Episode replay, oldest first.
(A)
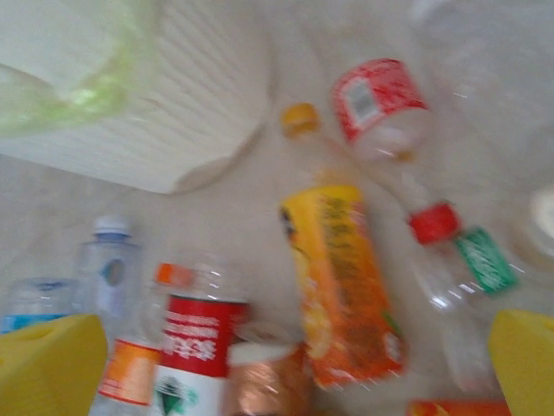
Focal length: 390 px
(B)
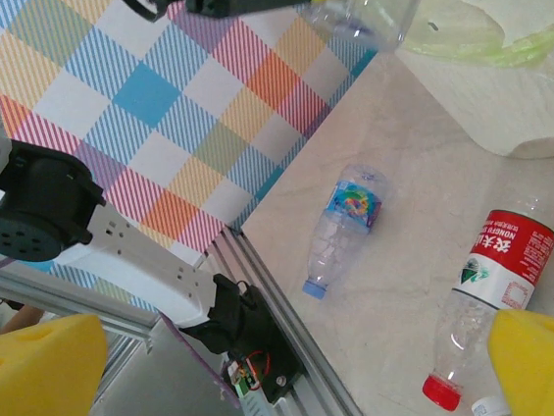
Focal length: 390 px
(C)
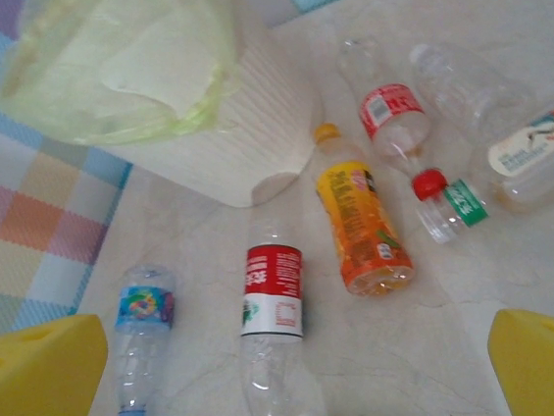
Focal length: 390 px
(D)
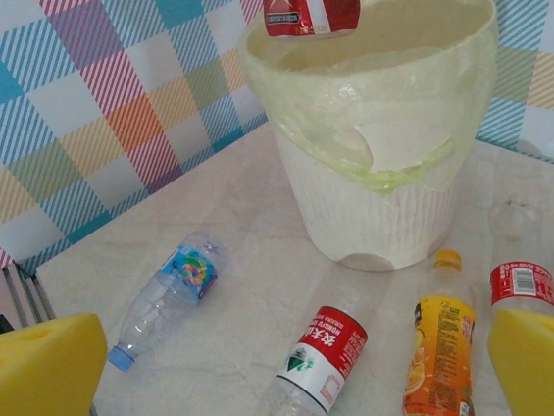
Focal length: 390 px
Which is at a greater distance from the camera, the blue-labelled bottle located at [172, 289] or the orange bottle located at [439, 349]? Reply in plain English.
The blue-labelled bottle lies farther out.
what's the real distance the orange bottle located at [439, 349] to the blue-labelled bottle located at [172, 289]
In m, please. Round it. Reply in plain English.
Estimated: 0.32 meters.
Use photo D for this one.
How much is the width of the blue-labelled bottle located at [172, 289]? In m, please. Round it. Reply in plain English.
Around 0.07 meters, I'd say.
